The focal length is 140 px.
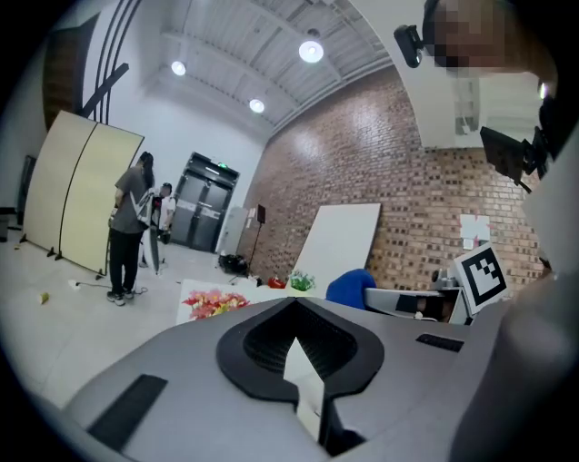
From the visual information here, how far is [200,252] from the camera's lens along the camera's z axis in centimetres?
435.8

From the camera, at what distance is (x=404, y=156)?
1244mm

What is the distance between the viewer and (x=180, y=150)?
3.635 meters

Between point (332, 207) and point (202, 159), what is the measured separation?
4961mm

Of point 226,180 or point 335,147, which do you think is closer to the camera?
point 335,147

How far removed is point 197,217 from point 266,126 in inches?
191.03

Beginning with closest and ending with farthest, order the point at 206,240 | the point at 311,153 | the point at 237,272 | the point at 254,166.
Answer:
the point at 311,153
the point at 237,272
the point at 206,240
the point at 254,166

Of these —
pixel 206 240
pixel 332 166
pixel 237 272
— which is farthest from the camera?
pixel 206 240

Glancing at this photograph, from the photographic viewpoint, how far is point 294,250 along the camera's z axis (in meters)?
2.306

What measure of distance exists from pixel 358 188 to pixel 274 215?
193.9 cm

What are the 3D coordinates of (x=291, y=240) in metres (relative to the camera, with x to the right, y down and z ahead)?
(0.033, 0.163, 2.457)

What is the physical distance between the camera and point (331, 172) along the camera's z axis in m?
2.141

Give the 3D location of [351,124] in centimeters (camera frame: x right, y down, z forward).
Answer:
(112.2, -197.2, 203.3)

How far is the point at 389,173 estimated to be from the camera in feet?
4.500

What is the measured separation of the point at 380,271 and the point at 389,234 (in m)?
0.401

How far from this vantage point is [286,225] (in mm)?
2688

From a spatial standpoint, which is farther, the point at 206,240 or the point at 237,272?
the point at 206,240

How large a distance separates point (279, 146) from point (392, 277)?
482.3cm

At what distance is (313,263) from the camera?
5.451ft

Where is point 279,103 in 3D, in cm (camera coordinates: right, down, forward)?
(-42.8, -487.9, 417.4)

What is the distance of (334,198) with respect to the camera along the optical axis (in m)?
1.942

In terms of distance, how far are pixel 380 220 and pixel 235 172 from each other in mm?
5287
